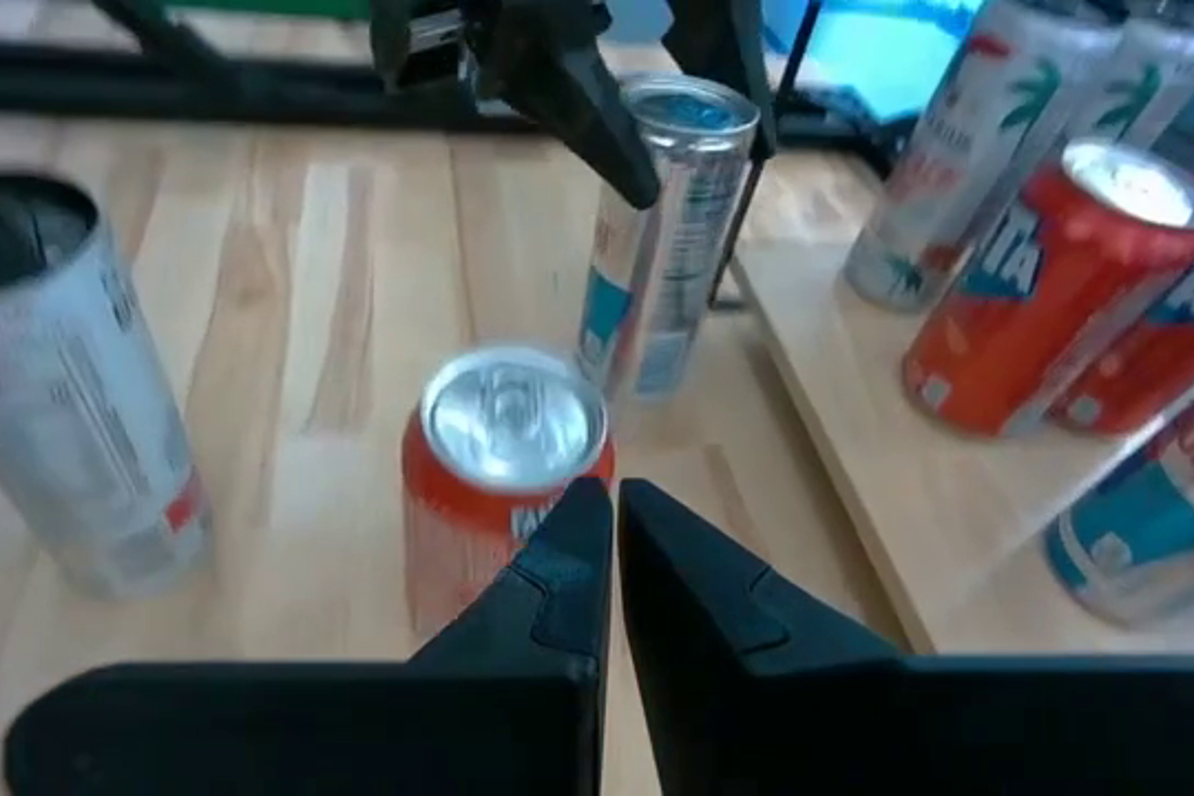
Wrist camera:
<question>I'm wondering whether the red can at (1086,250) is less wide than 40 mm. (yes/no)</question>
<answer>No</answer>
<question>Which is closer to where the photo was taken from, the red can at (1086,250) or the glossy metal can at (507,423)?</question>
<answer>The glossy metal can</answer>
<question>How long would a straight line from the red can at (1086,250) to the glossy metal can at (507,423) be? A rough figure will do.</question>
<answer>23 cm</answer>
